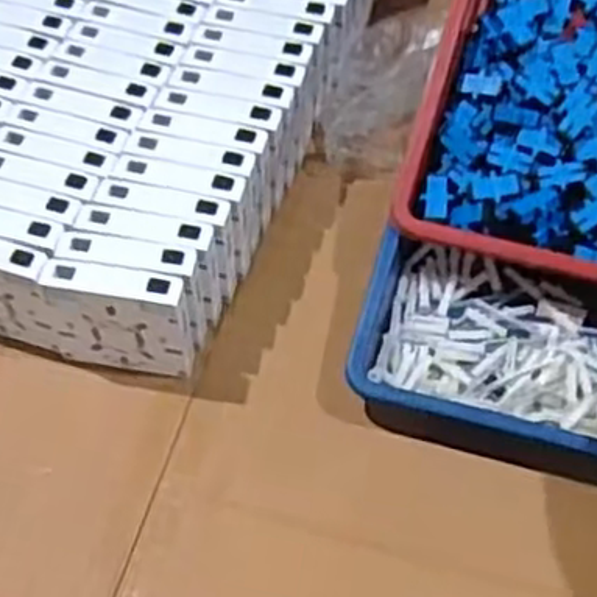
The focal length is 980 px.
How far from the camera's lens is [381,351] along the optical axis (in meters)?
0.628

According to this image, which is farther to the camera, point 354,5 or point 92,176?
point 354,5

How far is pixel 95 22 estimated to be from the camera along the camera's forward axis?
0.706 metres

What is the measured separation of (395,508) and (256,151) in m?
0.243

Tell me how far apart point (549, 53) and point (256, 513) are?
350 mm

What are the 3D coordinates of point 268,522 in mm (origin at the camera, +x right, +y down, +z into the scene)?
(-19, 137, 591)

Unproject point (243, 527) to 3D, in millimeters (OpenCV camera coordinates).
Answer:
(-33, 139, 586)

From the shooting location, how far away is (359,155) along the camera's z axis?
0.736 metres

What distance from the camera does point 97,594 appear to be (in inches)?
21.74

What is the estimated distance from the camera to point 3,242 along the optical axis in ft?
1.934

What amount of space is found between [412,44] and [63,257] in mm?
326

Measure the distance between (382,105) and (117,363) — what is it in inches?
10.24

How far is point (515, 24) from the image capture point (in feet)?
2.113

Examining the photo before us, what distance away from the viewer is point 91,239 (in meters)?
0.596

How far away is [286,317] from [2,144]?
219mm

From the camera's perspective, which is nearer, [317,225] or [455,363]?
[455,363]

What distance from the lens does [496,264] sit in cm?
64.7

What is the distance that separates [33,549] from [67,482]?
0.152 feet

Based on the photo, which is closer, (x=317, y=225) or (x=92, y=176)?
(x=92, y=176)

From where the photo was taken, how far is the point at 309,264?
69.0cm

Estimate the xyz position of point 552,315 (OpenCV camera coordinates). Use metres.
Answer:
(0.160, 0.012, 0.630)
